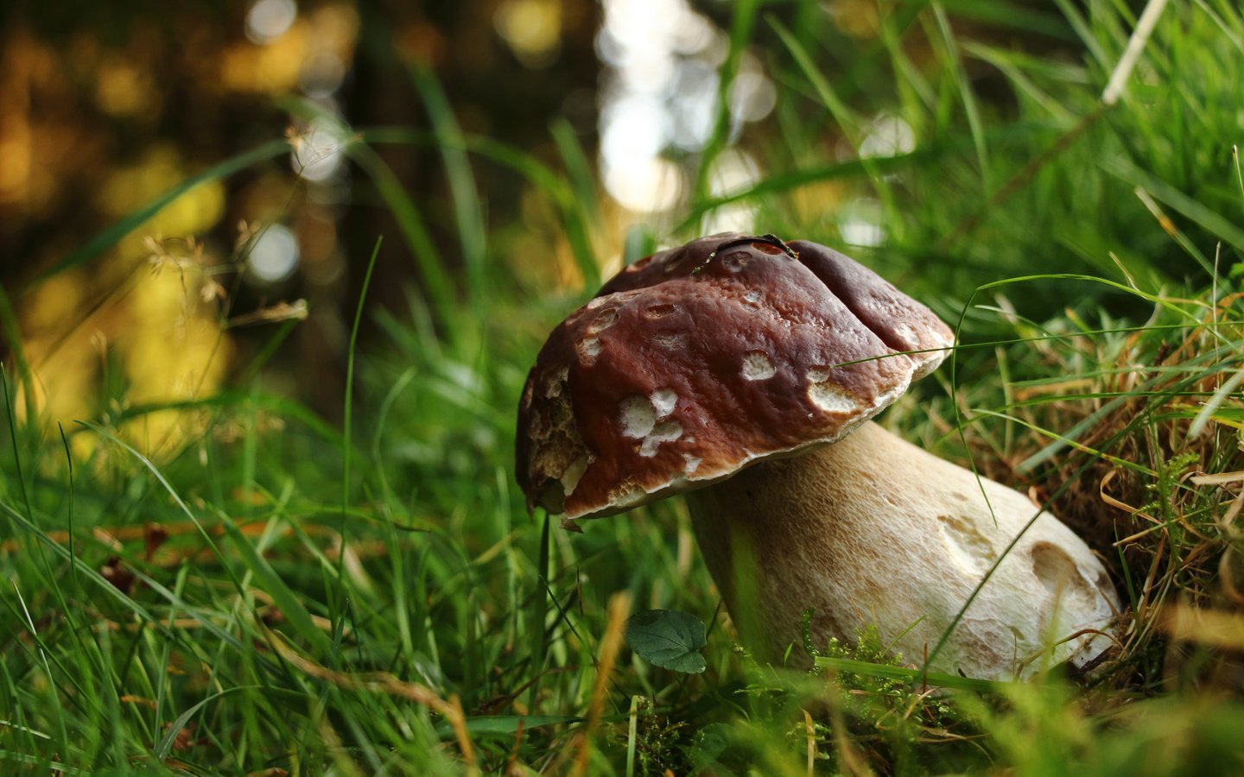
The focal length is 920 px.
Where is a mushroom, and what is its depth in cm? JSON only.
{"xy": [800, 457], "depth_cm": 21.3}
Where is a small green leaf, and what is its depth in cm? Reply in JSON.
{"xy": [669, 639], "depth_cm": 20.1}
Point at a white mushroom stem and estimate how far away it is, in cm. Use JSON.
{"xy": [901, 561], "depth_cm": 20.5}
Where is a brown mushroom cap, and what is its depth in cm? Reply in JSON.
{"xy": [714, 370], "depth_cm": 18.3}
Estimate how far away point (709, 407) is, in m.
0.180
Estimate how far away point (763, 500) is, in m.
0.211
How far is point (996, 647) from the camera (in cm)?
19.6
